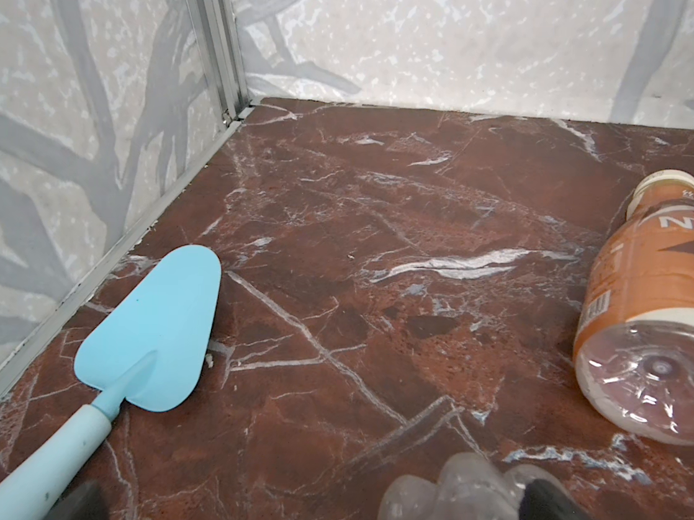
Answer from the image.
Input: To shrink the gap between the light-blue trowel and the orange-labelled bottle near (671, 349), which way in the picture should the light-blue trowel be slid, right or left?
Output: right
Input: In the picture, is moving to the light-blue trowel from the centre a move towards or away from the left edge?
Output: towards
